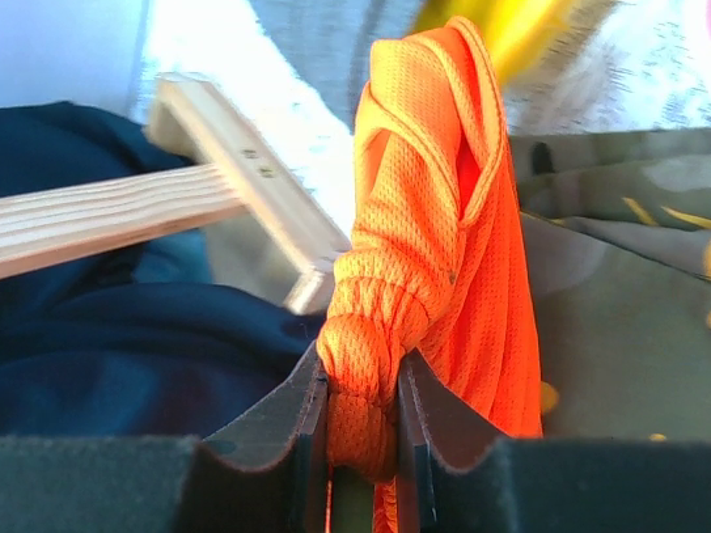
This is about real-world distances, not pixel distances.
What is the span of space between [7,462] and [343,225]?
0.388m

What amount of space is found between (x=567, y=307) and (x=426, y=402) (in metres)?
0.206

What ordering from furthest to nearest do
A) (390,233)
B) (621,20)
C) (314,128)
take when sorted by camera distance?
(314,128)
(621,20)
(390,233)

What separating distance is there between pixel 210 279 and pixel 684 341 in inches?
17.80

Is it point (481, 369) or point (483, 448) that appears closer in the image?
point (483, 448)

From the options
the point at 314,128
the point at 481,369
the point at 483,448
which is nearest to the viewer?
the point at 483,448

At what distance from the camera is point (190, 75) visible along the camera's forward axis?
46.0 cm

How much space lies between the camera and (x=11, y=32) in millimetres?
490

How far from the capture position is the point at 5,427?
0.297 m

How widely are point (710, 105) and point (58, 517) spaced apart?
292 millimetres

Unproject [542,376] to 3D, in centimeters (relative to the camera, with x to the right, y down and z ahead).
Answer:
(10.9, 6.4, 29.2)

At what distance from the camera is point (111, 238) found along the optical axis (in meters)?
0.339

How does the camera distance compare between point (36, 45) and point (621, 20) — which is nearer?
point (621, 20)

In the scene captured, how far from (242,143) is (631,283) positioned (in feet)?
1.039

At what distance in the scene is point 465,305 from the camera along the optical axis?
0.536 ft

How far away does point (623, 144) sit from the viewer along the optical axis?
25.8 centimetres

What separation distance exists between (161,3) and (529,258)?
1.438 ft

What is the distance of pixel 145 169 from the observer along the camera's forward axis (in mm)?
491

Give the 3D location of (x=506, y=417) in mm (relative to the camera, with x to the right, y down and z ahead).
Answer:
(51, 51, 171)

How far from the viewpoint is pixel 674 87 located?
9.63 inches

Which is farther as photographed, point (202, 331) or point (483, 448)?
point (202, 331)

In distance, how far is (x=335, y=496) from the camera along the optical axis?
11.2 cm

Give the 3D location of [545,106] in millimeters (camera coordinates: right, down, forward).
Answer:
(107, -90, 288)
